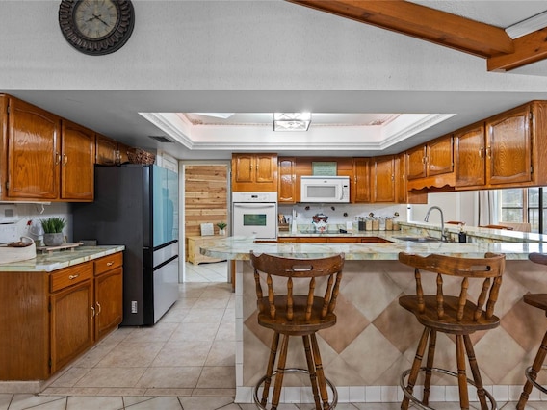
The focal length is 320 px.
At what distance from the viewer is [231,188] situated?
4846 millimetres

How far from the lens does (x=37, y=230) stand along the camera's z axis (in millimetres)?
2686

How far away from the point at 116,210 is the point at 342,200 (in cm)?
305

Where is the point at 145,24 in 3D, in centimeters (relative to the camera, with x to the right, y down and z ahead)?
(-80, -113, 201)

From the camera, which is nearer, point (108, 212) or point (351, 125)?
point (108, 212)

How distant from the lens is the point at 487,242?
9.68 feet

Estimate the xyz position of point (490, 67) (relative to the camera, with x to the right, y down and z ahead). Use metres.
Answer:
(1.38, -0.87, 2.06)

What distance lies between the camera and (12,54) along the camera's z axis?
198 centimetres

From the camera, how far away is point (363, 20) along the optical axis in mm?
1922

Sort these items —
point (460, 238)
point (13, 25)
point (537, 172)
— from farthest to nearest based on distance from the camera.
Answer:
point (460, 238) → point (537, 172) → point (13, 25)

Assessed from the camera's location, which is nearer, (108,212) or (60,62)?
(60,62)

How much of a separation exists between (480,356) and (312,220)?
10.6 feet

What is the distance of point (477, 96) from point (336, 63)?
3.35 feet

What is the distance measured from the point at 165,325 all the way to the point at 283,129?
2.51 meters

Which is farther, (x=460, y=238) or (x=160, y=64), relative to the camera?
(x=460, y=238)

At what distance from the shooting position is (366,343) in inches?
83.1

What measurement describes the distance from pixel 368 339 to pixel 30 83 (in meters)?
2.71

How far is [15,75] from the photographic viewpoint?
78.4 inches

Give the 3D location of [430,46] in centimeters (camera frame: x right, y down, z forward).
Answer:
(101, -102, 208)

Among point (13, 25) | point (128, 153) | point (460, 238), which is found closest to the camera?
point (13, 25)

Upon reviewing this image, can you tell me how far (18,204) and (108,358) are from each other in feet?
4.83

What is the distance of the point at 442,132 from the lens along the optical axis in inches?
131

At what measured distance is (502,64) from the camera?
2015 millimetres
